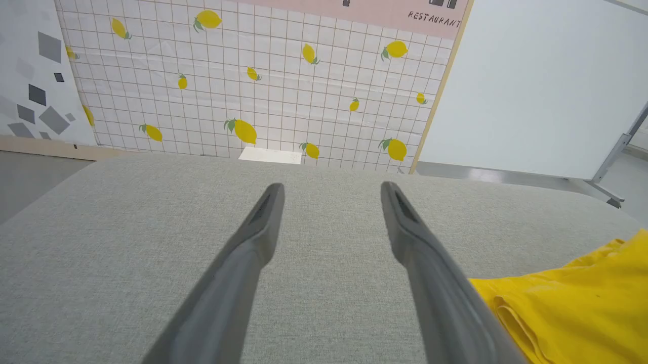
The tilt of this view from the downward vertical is 56°.
